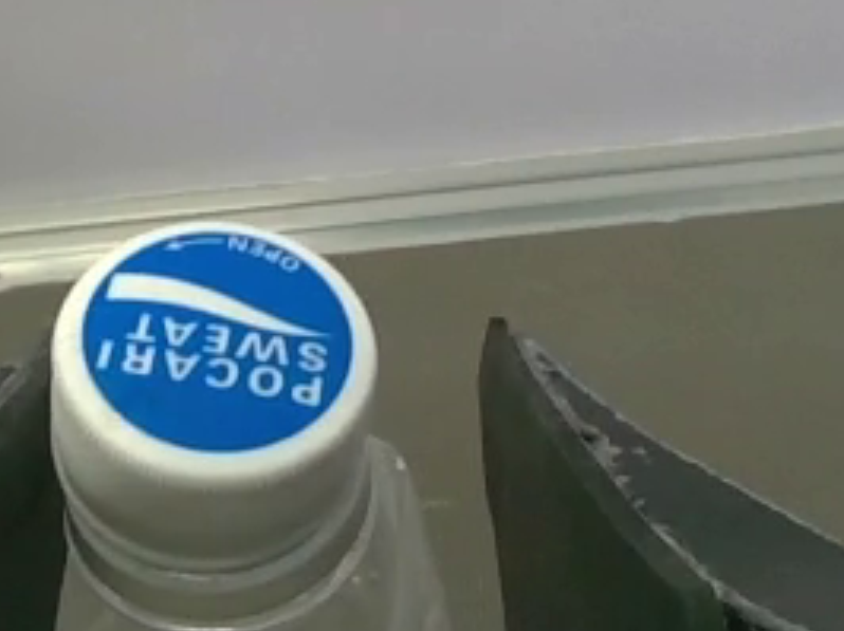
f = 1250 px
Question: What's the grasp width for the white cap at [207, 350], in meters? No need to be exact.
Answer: 0.03 meters

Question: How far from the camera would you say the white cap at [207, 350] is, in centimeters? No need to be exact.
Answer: 12 centimeters

